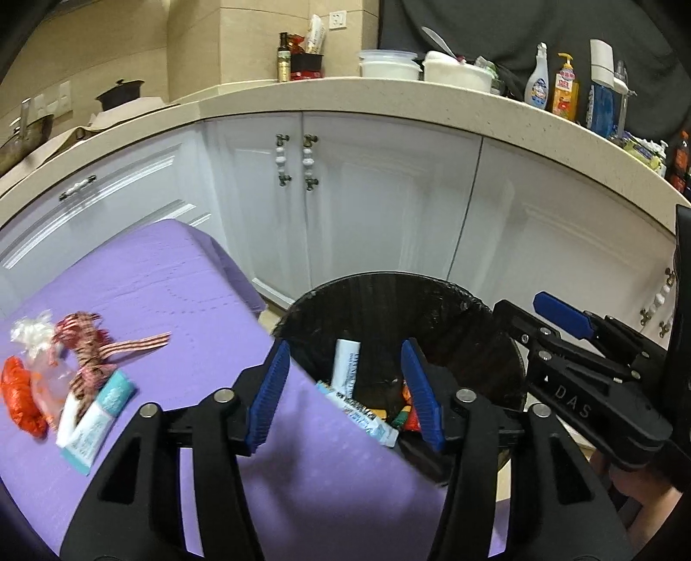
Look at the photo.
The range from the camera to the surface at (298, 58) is 71.3 cm.
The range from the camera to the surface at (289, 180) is 55.3 cm.
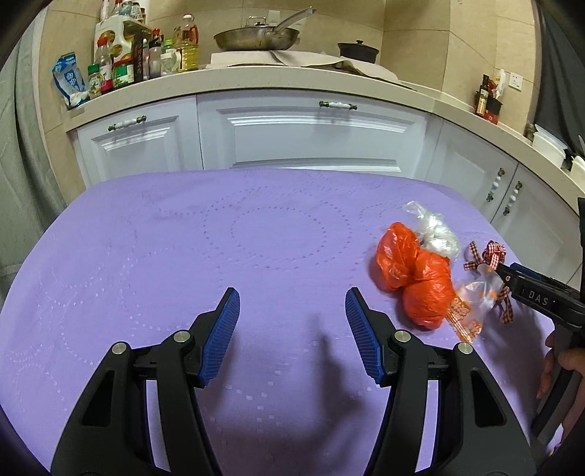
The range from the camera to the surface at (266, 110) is 54.3 cm.
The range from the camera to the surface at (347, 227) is 25.1 cm.
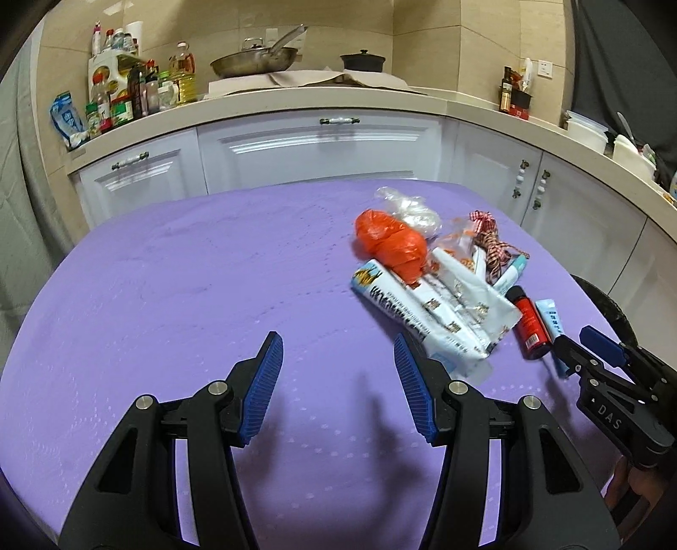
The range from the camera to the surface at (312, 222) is 32.1 cm.
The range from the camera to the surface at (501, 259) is 23.7 cm.
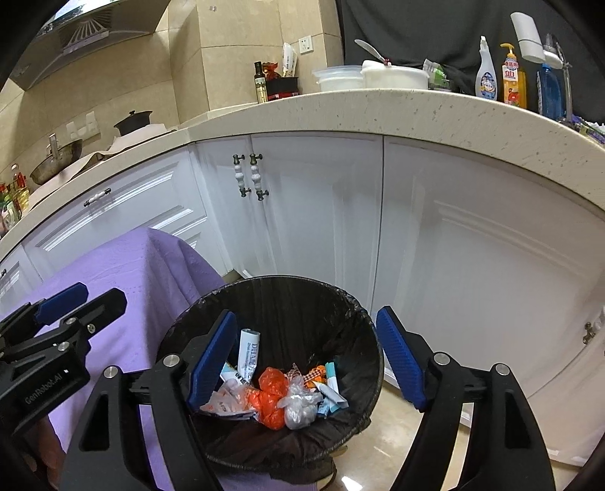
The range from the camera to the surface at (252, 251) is 80.4 cm.
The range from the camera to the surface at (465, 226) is 24.7 cm.
